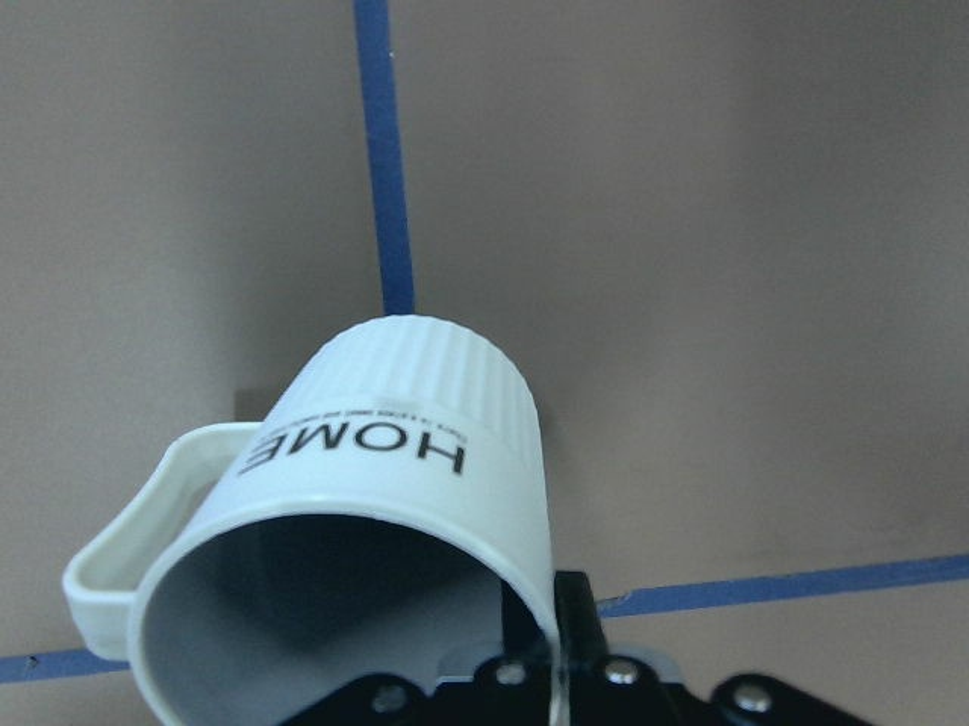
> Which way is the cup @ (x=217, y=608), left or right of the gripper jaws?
Hmm, left.
